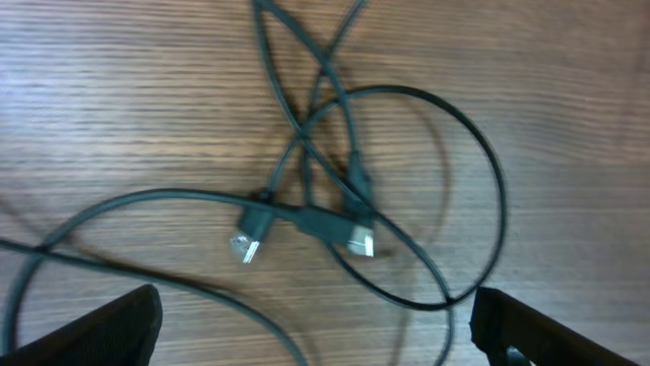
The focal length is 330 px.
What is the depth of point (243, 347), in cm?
16.4
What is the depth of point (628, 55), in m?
0.169
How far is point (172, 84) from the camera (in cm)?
13.8
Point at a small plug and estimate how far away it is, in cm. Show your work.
Pixel: (256, 220)
Endpoints: (238, 228), (263, 240)
Size in pixels = √((263 − 238)² + (240 − 228)²) = 28 px
Real size ≈ 1.3 cm
Distance from the camera = focal length × real size / size in pixels = 330 × 1.3 / 28 = 15.3 cm
